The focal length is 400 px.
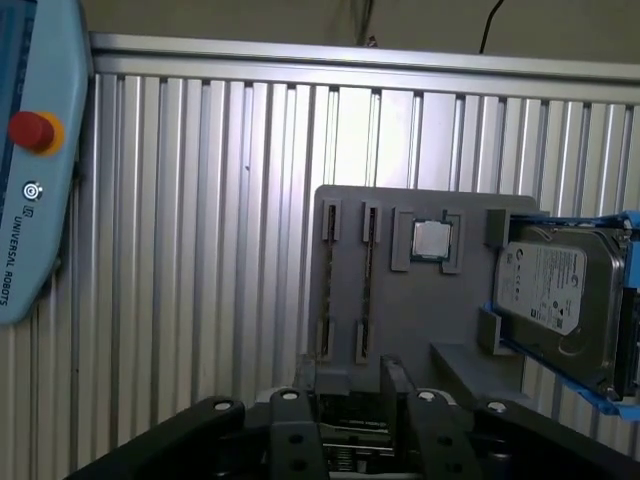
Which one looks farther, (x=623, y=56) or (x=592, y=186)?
(x=623, y=56)

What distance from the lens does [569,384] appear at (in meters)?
0.26

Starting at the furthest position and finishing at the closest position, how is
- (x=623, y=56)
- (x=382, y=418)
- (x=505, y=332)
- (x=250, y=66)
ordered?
(x=623, y=56)
(x=250, y=66)
(x=505, y=332)
(x=382, y=418)

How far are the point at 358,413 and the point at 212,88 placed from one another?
313 millimetres

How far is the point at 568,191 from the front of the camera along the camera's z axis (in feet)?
1.22

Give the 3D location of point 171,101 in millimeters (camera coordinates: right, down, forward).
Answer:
(-139, -133, 366)

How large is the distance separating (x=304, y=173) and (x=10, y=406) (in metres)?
0.37

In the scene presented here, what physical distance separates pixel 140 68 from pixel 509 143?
35.1 centimetres

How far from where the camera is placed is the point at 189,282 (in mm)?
376

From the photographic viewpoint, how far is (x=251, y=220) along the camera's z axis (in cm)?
37.3

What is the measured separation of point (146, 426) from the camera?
15.06 inches

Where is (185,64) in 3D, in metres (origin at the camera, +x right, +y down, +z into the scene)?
(-0.125, -0.167, 0.365)

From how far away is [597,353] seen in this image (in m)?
0.23

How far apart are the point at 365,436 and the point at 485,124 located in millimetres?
293

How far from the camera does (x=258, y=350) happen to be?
0.38 m

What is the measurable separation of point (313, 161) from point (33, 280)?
268 millimetres

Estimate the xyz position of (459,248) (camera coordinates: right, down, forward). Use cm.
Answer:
(12.6, 0.4, 35.8)

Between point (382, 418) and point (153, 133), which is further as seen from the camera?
point (153, 133)

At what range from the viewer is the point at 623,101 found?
14.33 inches

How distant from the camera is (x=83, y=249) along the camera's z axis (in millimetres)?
374

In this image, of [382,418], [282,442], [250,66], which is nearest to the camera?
[282,442]
